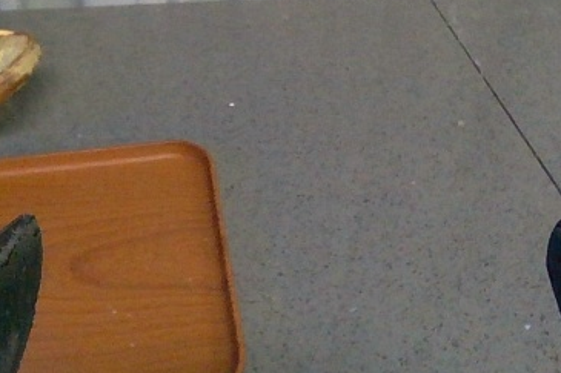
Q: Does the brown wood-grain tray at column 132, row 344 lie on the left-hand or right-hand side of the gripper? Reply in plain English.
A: Horizontally, the brown wood-grain tray at column 132, row 344 is offset from the gripper to the left.
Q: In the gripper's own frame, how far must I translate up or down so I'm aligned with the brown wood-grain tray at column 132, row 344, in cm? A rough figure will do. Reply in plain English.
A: The gripper's vertical error to the brown wood-grain tray at column 132, row 344, expressed in its own frame, is 22 cm down.
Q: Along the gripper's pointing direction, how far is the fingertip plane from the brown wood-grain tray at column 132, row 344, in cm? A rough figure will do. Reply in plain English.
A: Depth-wise, along the approach, the brown wood-grain tray at column 132, row 344 lies in front of the fingers by 15 cm.
